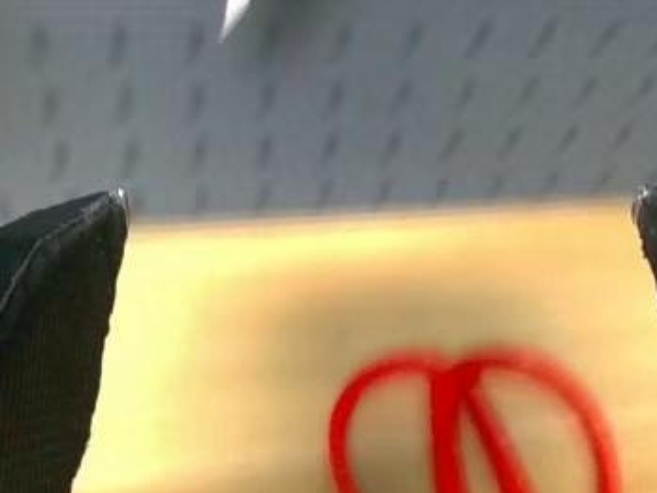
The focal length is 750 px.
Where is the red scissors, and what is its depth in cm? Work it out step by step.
Position in the image: (456, 392)
Endpoints: (334, 475), (618, 475)
Apparent size = 618 − 334 = 284 px
Physical size ≈ 9.4 cm
Distance from the camera = focal length × physical size ÷ apparent size = 750 × 9.4 ÷ 284 = 24.8 cm
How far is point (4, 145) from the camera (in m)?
0.296
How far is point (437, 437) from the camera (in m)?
0.250
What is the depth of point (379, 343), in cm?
27.3
